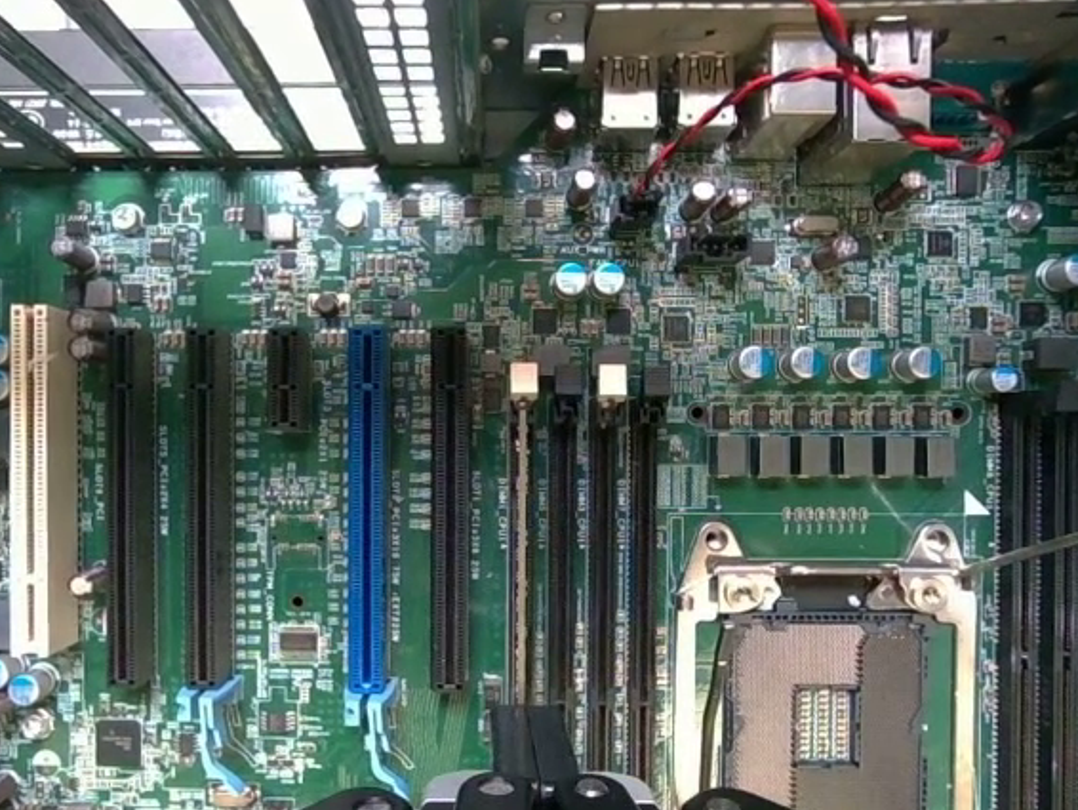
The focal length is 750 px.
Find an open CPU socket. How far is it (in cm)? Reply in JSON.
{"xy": [814, 717], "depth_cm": 19.0}
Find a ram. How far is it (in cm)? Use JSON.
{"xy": [520, 538], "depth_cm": 19.0}
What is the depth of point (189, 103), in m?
0.161
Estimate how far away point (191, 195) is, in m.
0.194
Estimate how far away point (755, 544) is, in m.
0.191
